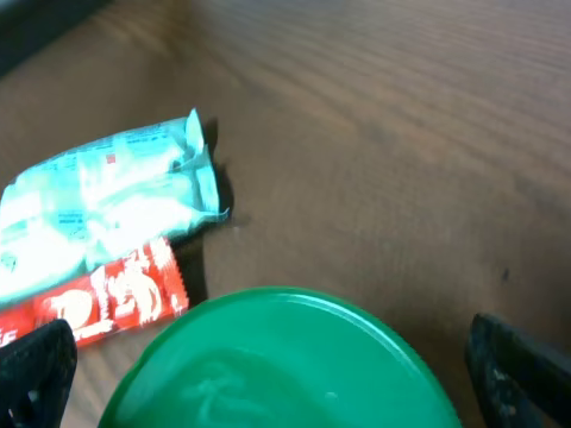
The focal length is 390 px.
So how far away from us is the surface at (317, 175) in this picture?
It's about 20.2 cm away.
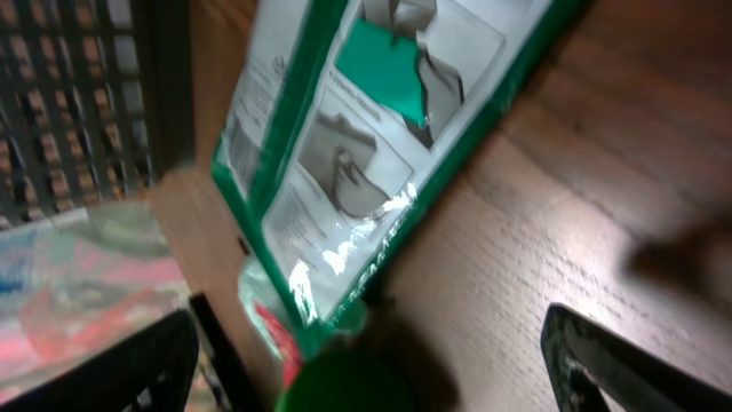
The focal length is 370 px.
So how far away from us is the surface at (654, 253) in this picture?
It's about 9.4 cm away.
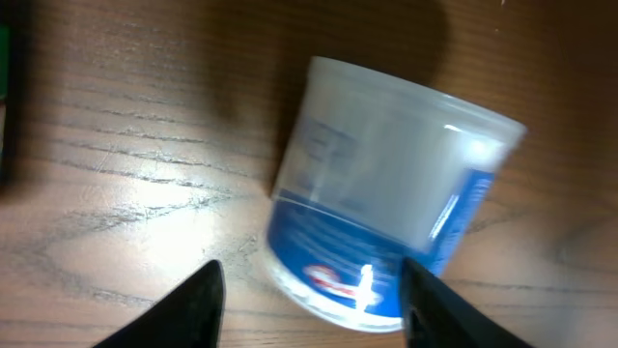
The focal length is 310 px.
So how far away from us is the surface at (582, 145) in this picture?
It's about 20.8 cm away.
